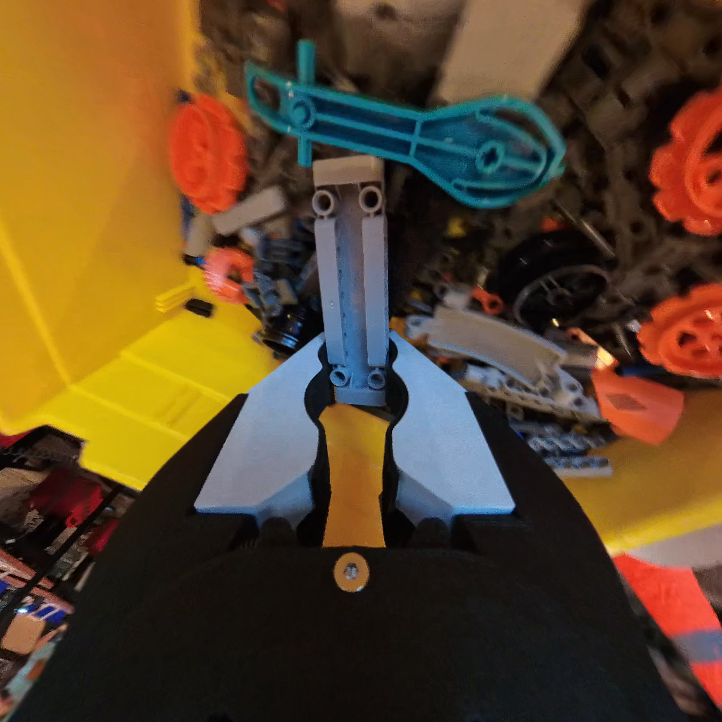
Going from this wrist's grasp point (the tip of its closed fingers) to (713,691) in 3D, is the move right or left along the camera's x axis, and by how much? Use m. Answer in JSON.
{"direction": "right", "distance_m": 0.870}

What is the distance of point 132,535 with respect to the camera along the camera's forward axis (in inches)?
2.33

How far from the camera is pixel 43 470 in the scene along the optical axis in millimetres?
2609

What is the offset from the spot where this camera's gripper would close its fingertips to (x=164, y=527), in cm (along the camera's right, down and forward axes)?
(-3.9, 4.7, -9.3)

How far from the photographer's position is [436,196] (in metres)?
0.109

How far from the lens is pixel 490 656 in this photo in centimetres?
4.1

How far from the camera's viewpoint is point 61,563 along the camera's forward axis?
2790mm

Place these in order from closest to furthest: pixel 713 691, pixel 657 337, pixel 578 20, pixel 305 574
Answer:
pixel 305 574 → pixel 578 20 → pixel 657 337 → pixel 713 691

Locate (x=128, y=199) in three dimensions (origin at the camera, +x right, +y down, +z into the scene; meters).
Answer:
(-0.092, -0.064, 0.120)

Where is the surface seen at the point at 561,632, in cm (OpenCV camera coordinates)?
(2.9, 3.9, 4.4)

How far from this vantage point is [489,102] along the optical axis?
0.077 meters

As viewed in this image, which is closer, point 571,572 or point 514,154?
point 571,572

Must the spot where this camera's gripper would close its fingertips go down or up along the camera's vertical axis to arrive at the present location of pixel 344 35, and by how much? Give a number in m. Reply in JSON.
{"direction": "up", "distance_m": 0.076}

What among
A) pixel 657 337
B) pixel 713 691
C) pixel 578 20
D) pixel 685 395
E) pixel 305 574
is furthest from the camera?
pixel 713 691

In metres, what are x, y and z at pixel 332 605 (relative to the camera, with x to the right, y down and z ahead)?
(-0.004, 0.037, 0.046)

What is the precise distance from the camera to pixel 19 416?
125mm

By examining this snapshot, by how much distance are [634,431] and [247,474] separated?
0.162 m

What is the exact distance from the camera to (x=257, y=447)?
77 mm

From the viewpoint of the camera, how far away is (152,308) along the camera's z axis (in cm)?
16.4

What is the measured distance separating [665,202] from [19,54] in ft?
0.599

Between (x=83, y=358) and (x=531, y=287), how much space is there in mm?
195

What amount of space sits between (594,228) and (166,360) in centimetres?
19.9

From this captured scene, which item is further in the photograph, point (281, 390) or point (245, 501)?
point (281, 390)

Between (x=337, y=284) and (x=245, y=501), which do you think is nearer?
(x=245, y=501)

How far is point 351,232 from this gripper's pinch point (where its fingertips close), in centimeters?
5.9

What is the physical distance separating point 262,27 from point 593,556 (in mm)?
157

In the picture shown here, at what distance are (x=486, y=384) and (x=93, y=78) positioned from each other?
17.6 cm
